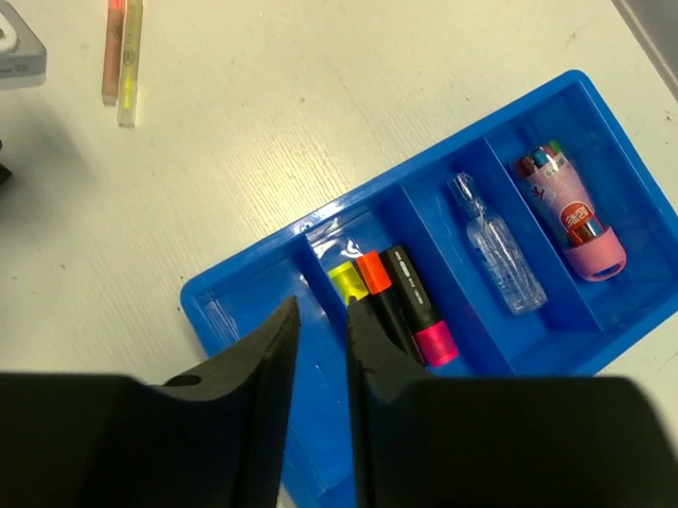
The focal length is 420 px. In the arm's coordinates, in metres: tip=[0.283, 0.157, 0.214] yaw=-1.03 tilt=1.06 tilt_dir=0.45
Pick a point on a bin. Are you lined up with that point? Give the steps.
Bin: pixel (238, 306)
Spot straight below the gripper: (292, 319)
Offset right in the picture ≈ -0.044 m
Offset up in the picture ≈ 0.010 m
Picture right, in the arm's axes = (cos(yaw), sin(yaw)) = (cos(-1.03), sin(-1.03)) = (0.515, -0.857)
Picture up, in the arm's axes = (-sin(yaw), cos(yaw)) = (0.857, 0.515)
Move = offset right · picture right + offset up · picture up = -0.044 · (0.515, -0.857) + 0.010 · (0.857, 0.515) = (-0.014, 0.043) m
New position = tip + move = (0.283, 0.157) + (-0.014, 0.043) = (0.269, 0.200) m
Distance to move = √((-0.014)² + 0.043²) = 0.045 m
Lined up (within 0.02 m)? 0.045 ≥ 0.02, so no
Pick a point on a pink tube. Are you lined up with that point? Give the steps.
Pink tube: pixel (572, 213)
Spot straight below the gripper: (292, 319)
Offset right in the picture ≈ 0.230 m
Offset up in the picture ≈ 0.092 m
Picture right, in the arm's axes = (cos(yaw), sin(yaw)) = (cos(-1.03), sin(-1.03)) = (0.515, -0.857)
Picture up, in the arm's axes = (-sin(yaw), cos(yaw)) = (0.857, 0.515)
Move = offset right · picture right + offset up · picture up = 0.230 · (0.515, -0.857) + 0.092 · (0.857, 0.515) = (0.197, -0.150) m
New position = tip + move = (0.283, 0.157) + (0.197, -0.150) = (0.480, 0.007) m
Distance to move = √(0.197² + (-0.150)²) = 0.248 m
Lined up (within 0.02 m)? 0.248 ≥ 0.02, so no
